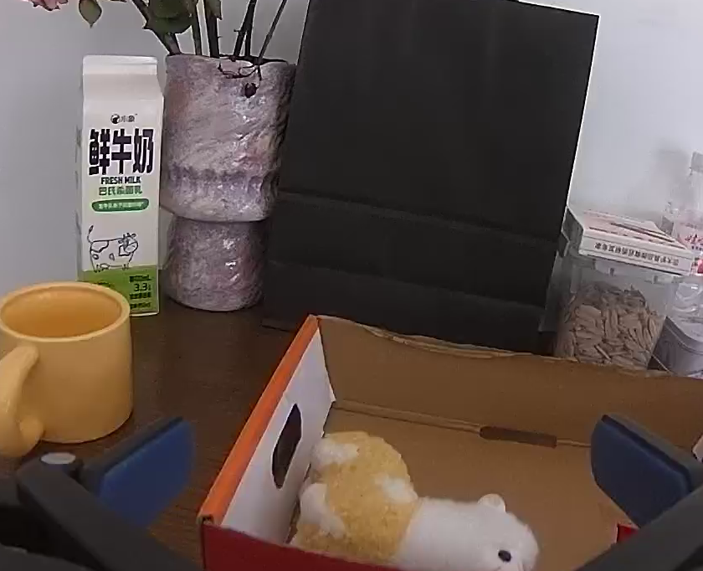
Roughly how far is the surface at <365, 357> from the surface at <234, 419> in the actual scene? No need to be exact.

~10 cm

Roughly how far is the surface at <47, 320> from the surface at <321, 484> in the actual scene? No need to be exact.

~24 cm

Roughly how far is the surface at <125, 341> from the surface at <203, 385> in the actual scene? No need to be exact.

~10 cm

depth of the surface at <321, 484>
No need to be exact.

~29 cm

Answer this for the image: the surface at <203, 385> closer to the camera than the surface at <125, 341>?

no

